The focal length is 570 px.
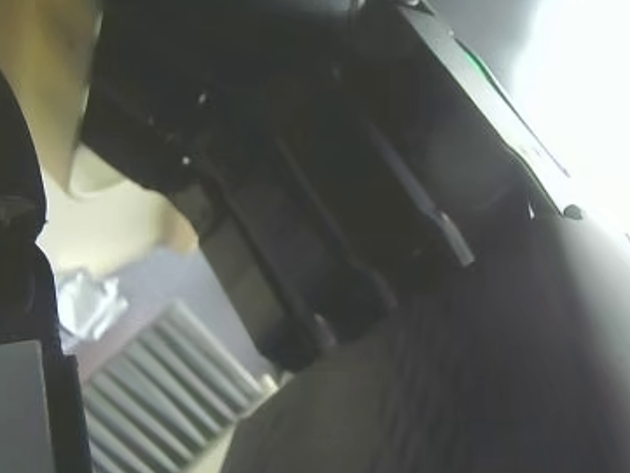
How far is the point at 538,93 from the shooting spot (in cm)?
38.4

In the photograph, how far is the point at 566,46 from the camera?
34.8cm

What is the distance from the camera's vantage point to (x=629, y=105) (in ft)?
1.170

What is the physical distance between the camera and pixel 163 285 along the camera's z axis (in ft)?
1.043
